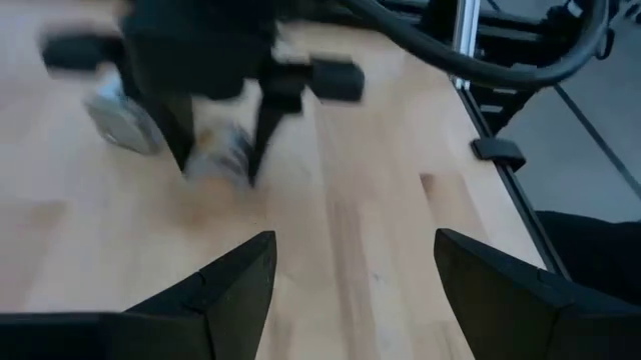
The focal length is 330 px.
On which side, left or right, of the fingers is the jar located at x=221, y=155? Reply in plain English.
Horizontally, the jar located at x=221, y=155 is offset from the gripper to the left.

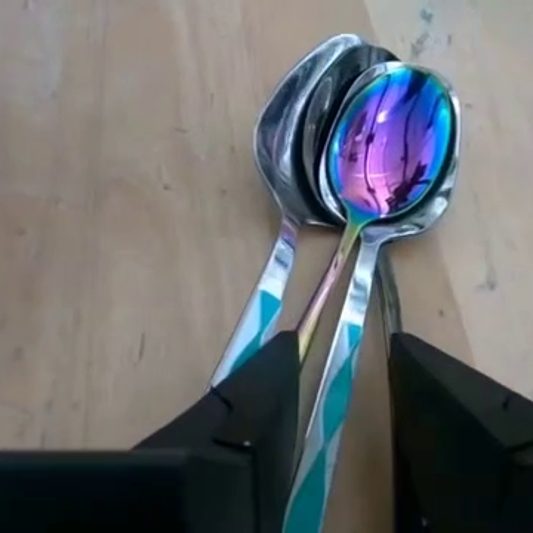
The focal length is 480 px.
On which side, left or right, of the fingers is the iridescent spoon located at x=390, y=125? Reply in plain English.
Horizontally, the iridescent spoon located at x=390, y=125 is offset from the gripper to the right.

